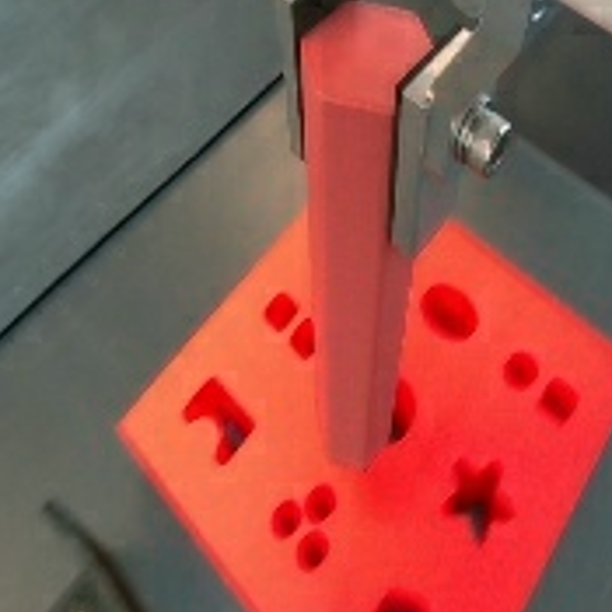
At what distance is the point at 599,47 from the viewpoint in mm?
372

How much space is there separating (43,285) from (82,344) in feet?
0.18

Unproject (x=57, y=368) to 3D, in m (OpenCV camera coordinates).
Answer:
(-0.187, 0.035, 0.424)

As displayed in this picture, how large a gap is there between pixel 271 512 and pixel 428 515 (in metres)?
0.09

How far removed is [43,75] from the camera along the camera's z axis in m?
0.45

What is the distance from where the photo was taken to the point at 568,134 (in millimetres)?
430

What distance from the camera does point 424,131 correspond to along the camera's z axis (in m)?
0.11

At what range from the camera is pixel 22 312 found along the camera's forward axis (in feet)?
1.46

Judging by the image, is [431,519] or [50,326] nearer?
[431,519]

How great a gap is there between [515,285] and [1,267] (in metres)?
0.39

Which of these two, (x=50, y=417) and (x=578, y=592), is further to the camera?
(x=50, y=417)

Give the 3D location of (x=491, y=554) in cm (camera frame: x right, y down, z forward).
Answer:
(9.8, 9.8, 28.4)

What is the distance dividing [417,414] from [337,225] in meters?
0.20

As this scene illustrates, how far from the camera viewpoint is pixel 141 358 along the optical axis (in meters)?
0.42

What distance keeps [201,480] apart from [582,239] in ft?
1.04

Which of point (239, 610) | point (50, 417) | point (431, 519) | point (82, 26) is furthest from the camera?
point (82, 26)

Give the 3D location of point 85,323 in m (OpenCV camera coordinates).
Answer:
(-0.172, 0.010, 0.439)

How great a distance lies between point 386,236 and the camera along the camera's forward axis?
140 mm

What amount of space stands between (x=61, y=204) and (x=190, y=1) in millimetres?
179

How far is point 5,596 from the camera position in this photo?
14.03 inches

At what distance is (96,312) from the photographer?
44.2 cm

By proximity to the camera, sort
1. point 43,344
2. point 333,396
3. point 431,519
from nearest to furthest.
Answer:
point 333,396 → point 431,519 → point 43,344
